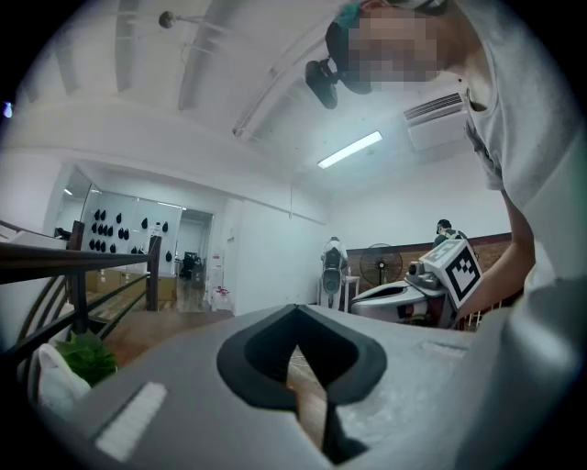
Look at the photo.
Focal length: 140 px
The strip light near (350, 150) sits 195 cm from the camera.
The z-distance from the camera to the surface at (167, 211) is 277 cm.
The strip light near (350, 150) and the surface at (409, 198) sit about 169 cm from each other.
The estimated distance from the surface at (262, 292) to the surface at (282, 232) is 119 cm.
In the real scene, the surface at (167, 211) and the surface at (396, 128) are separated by 534 cm, point to point.
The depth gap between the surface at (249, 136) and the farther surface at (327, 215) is 147 cm.
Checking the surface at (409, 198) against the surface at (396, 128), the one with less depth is the surface at (396, 128).
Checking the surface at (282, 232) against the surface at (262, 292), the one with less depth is the surface at (262, 292).
